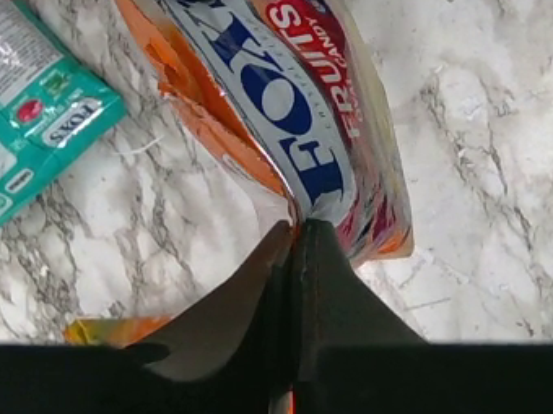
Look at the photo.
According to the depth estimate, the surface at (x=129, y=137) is 43.2 cm from the camera.
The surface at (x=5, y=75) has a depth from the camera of 40.4 cm.
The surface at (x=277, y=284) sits 10.5 cm from the camera.
